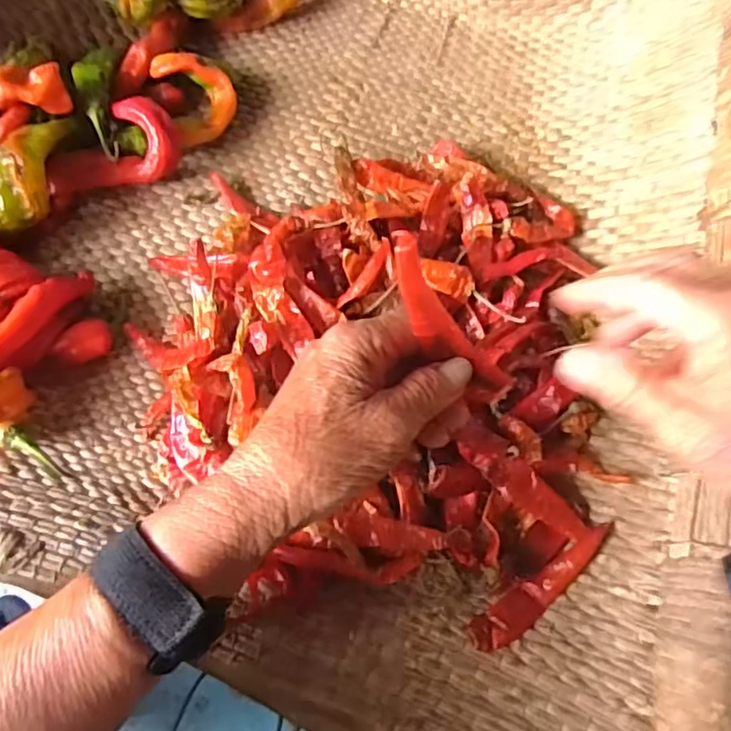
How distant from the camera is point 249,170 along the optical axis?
473mm

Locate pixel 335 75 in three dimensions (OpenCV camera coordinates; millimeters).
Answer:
(-26, -243, 529)

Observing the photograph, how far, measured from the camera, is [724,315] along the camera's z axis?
9.27 inches

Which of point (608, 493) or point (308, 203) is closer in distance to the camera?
point (608, 493)

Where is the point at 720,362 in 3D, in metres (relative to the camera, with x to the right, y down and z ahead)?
(0.129, -0.001, 0.236)

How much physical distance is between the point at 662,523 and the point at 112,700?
0.293 m

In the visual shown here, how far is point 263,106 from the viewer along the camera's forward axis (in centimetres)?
50.3

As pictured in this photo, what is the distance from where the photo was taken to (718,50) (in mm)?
458

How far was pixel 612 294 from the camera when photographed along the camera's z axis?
10.86 inches

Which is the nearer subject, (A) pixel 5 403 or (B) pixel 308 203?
(A) pixel 5 403

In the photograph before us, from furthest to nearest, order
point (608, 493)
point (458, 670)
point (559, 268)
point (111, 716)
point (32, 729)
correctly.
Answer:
point (559, 268) → point (608, 493) → point (458, 670) → point (111, 716) → point (32, 729)

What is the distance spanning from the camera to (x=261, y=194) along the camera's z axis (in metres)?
0.462

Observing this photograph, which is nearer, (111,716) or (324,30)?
(111,716)

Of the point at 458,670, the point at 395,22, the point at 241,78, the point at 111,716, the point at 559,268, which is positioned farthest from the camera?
the point at 395,22

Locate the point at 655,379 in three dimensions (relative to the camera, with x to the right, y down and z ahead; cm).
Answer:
(11.5, 0.6, 25.6)

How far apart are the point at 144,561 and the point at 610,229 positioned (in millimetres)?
390

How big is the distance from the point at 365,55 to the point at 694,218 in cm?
30.0

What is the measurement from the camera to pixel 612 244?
1.489 ft

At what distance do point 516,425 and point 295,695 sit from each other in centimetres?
19.3

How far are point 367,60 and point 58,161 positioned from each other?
27.0cm

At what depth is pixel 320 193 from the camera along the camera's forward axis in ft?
1.539

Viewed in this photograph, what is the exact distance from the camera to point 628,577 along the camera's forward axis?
35.3cm

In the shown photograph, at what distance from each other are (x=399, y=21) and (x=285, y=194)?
22.8 cm
